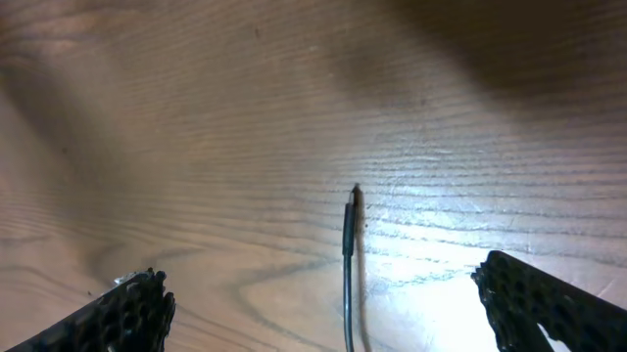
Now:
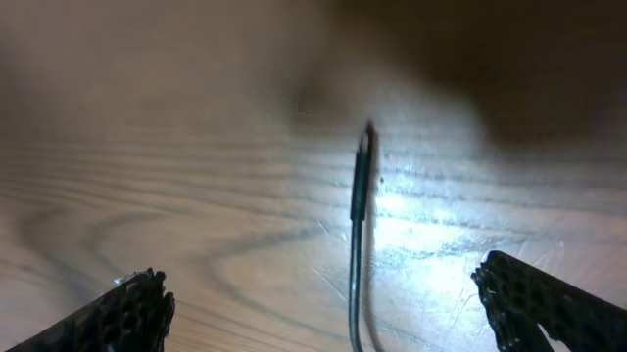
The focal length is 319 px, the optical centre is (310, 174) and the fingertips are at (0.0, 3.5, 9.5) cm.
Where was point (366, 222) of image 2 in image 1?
[357, 257]
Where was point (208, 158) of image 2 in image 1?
[239, 206]
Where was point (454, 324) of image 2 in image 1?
[430, 341]
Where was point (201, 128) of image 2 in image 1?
[235, 184]
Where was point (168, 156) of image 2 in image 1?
[210, 204]
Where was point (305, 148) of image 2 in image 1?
[311, 200]
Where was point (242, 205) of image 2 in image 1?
[264, 243]
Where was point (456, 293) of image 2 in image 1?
[428, 315]
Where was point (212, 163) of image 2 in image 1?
[242, 210]
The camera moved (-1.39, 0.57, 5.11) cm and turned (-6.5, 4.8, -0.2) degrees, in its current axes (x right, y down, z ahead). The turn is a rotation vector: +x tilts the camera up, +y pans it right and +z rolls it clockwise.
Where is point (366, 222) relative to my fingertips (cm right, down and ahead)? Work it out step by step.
Same point in image 1: (357, 257)
Lens distortion: small
With the camera's turn undone = (357, 257) rotated by (6.5, -4.8, 0.2) degrees = (329, 219)
Shift in x = 329 - 366 = -37 px
Pixels from centre = 329 - 310 = 19 px
Depth = (focal length * move right - pixels from centre * move ahead) / shift = (319 * (-1.39) - 19 * 5.11) / (-37) = (-443.41 - 97.09) / (-37) = -540.5 / (-37) = 14.6 cm
Right of the camera = (x - centre x) * depth / focal length = (366 - 310) * 14.6 / 319 = 2.6 cm
Down from the camera = (y - centre y) * depth / focal length = (222 - 174) * 14.6 / 319 = 2.2 cm
Offset = (right, down, depth) - fingertips = (2.6, 2.2, 14.6) - (0.0, 3.5, 9.5) = (2.6, -1.3, 5.1) cm
Is that point where the fingertips would close? no
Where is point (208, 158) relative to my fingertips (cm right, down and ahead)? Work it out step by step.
Same point in image 1: (239, 206)
Lens distortion: small, but the point shifts too little to triangulate reliably
Depth by eye ≈ 16.8 cm
Right of the camera = (x - centre x) * depth / focal length = (208 - 310) * 16.8 / 319 = -5.4 cm
Down from the camera = (y - centre y) * depth / focal length = (158 - 174) * 16.8 / 319 = -0.8 cm
Offset = (right, down, depth) - fingertips = (-5.4, -0.8, 16.8) - (0.0, 3.5, 9.5) = (-5.4, -4.3, 7.3) cm
Is that point where the fingertips would close? no
